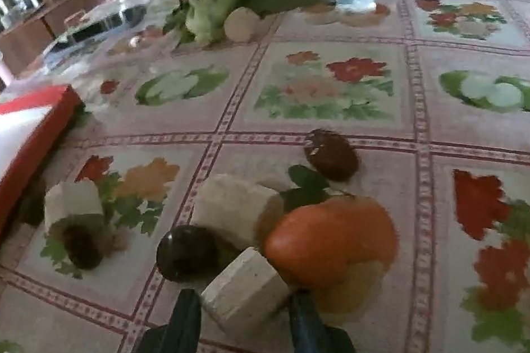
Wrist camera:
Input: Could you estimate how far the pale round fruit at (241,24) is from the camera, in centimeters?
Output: 26.9 centimeters
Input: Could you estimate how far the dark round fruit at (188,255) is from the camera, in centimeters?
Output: 14.4 centimeters
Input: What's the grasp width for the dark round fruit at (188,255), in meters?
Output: 0.028 meters
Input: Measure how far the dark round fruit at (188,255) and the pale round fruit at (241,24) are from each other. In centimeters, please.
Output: 22.0 centimeters
